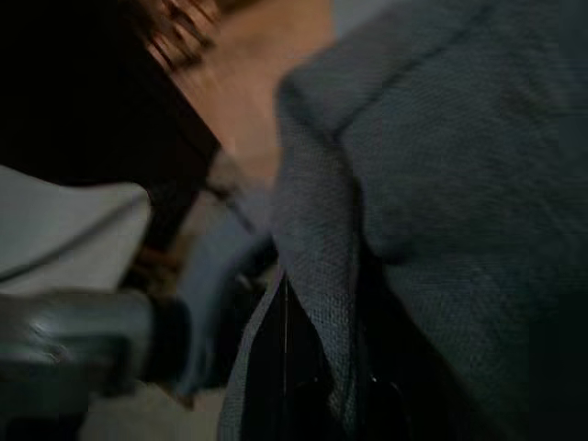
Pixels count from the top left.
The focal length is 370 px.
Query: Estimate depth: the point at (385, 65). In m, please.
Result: 0.083 m
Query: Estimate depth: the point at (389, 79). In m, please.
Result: 0.081 m
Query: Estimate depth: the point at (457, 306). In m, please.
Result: 0.072 m
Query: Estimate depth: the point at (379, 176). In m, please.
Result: 0.080 m
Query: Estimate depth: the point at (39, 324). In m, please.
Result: 0.184 m
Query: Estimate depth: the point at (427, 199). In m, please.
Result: 0.074 m
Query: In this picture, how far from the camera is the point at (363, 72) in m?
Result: 0.085 m
